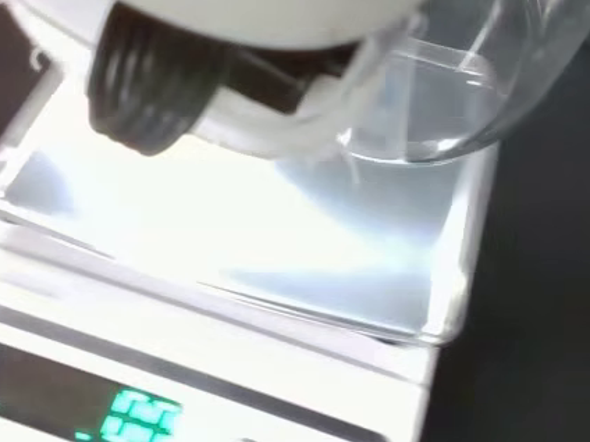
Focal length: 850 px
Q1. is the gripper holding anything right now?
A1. I can't see it clearly gripping anything, though a blurry clear, rounded piece and a dark ribbed part are at the top of the view.

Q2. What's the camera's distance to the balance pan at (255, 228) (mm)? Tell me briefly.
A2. 322 mm.

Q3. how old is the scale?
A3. The photo doesn't show the scale's age, so I can't tell.

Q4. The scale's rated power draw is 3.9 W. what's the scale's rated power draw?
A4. 3.9 W

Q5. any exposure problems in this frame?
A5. Yes, strong glare blows out much of the shiny metal surface to white.

